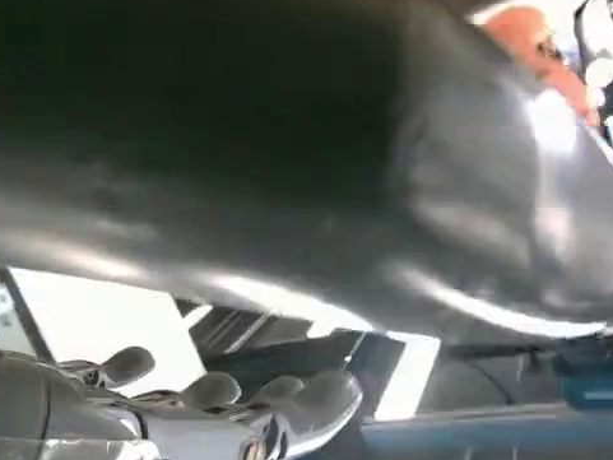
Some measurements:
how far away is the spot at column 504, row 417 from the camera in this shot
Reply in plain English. I'd estimate 2.65 meters.
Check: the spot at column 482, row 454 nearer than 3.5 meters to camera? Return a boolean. true
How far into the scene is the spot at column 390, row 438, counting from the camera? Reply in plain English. Approximately 2.93 meters.
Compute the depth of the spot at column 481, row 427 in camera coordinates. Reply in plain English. Depth: 2.70 meters.
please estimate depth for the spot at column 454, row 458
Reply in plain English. Looks like 2.82 meters.
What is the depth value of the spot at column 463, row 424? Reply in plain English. Looks like 2.73 meters.
